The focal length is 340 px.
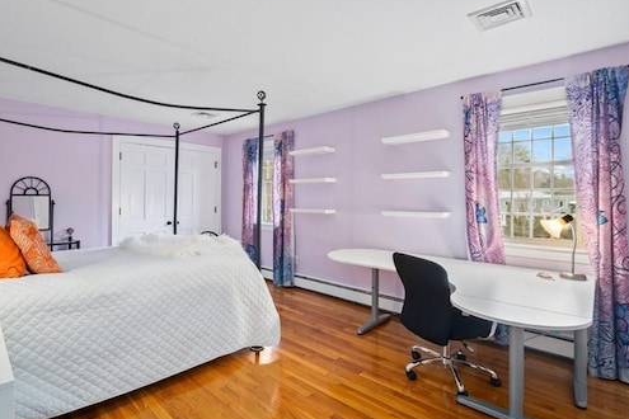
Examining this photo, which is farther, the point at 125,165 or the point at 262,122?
the point at 125,165

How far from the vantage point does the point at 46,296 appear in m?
1.63

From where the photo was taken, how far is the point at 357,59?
2826 millimetres

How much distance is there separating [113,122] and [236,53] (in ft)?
9.08

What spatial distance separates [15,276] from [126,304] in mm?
583

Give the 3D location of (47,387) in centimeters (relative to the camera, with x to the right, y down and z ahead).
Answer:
(-139, 93, 163)

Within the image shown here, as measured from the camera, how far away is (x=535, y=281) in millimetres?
2569

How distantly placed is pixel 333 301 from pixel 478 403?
2.20 metres

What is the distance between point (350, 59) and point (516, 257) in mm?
2229

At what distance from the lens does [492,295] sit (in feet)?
7.11

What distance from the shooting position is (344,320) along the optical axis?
3580 mm

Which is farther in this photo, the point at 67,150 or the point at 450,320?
the point at 67,150

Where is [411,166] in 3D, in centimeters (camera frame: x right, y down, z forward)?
(100, -45, 375)

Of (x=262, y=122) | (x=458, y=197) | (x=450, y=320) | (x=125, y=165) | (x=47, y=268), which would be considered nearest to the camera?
(x=47, y=268)

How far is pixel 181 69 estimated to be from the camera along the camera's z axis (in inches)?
115

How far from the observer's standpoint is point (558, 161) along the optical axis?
3.12 metres

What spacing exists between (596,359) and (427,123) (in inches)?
93.0

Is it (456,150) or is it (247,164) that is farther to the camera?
(247,164)

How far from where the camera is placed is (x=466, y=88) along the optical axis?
11.1 ft

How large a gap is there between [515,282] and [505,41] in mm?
1717

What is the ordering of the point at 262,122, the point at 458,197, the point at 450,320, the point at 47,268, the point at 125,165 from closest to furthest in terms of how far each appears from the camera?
1. the point at 47,268
2. the point at 450,320
3. the point at 262,122
4. the point at 458,197
5. the point at 125,165

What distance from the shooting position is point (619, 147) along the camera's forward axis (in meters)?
2.66

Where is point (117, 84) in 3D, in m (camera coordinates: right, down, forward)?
(-1.98, -1.25, 3.23)
